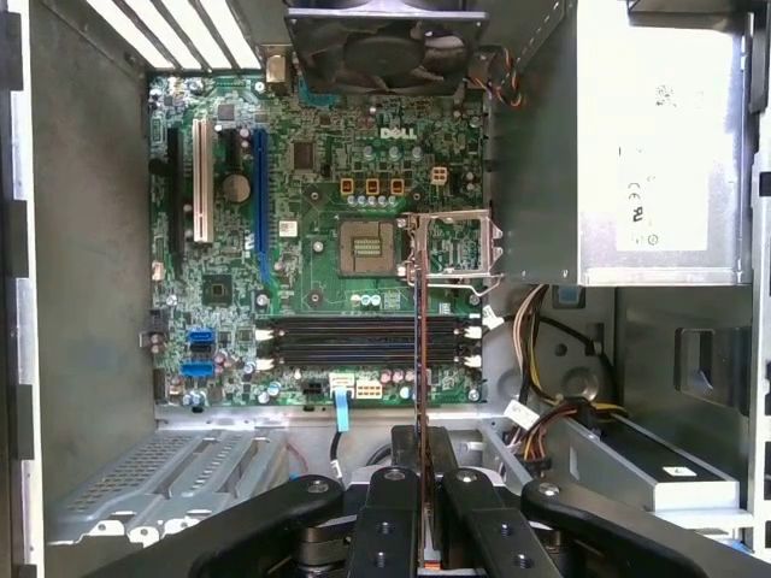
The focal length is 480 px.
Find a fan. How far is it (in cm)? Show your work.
Position in the image: (381, 47)
Edges: (294, 47), (475, 47)
Size in pixels = 475 - 294 = 181 px
Real size ~ 9.0 cm
Distance = focal length * real size / size in pixels = 480 * 9.0 / 181 = 23.9 cm
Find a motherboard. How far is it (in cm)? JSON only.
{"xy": [287, 189], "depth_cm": 34.8}
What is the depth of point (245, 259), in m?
0.349
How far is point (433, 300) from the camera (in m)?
0.355
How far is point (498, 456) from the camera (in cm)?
30.5
